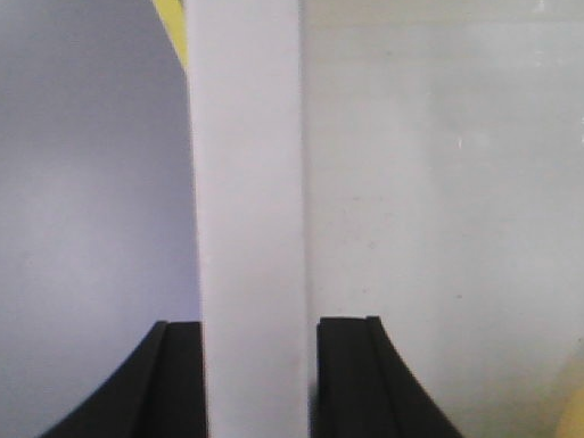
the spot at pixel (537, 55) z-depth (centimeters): 31.7
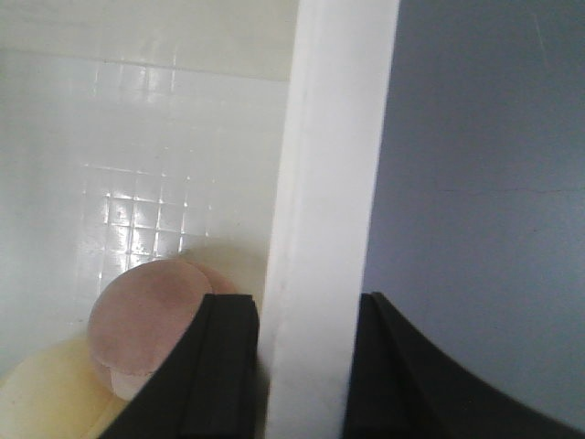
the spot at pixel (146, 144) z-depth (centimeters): 31.3
